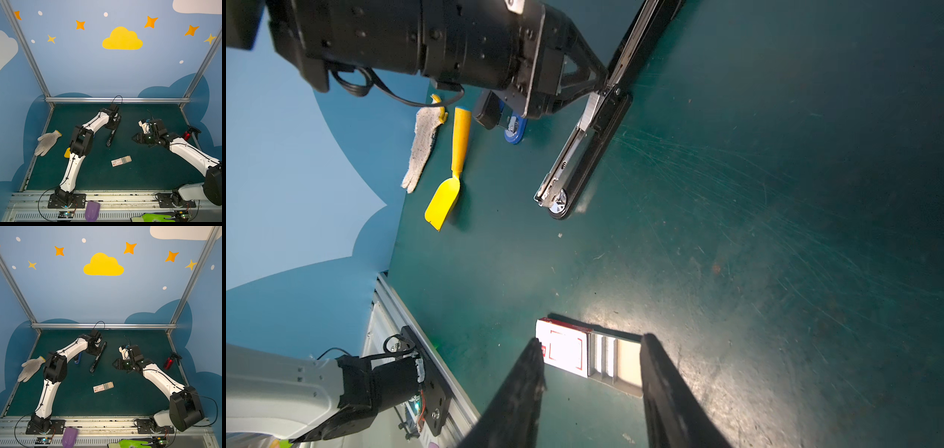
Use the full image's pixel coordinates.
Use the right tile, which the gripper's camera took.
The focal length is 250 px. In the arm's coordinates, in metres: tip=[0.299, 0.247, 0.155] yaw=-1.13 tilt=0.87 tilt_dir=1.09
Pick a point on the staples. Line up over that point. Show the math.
Staples: at (605, 357)
Where the gripper would land: (685, 298)
Offset right in the picture ≈ -0.079 m
Offset up in the picture ≈ -0.057 m
Picture right, in the arm's axes = (cos(yaw), sin(yaw)) = (cos(-1.13), sin(-1.13)) = (0.427, -0.904)
Picture up, in the arm's axes = (-sin(yaw), cos(yaw)) = (0.904, 0.427)
Move = offset right * picture right + offset up * picture up = -0.079 * (0.427, -0.904) + (-0.057) * (0.904, 0.427) = (-0.085, 0.047) m
Goal = tip + move = (0.299, 0.247) + (-0.085, 0.047) = (0.214, 0.294) m
Distance to move = sqrt((-0.085)^2 + 0.047^2) = 0.097 m
Lined up to begin with (within 0.02 m)? 0.097 >= 0.02, so no
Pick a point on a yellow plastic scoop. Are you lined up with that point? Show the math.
Yellow plastic scoop: at (444, 200)
Where the gripper would land: (685, 298)
Offset right in the picture ≈ -0.390 m
Offset up in the picture ≈ 0.124 m
Picture right, in the arm's axes = (cos(yaw), sin(yaw)) = (cos(-1.13), sin(-1.13)) = (0.427, -0.904)
Picture up, in the arm's axes = (-sin(yaw), cos(yaw)) = (0.904, 0.427)
Move = offset right * picture right + offset up * picture up = -0.390 * (0.427, -0.904) + 0.124 * (0.904, 0.427) = (-0.054, 0.406) m
Goal = tip + move = (0.299, 0.247) + (-0.054, 0.406) = (0.245, 0.653) m
Distance to move = sqrt((-0.054)^2 + 0.406^2) = 0.410 m
Lined up (within 0.02 m)? 0.410 >= 0.02, so no
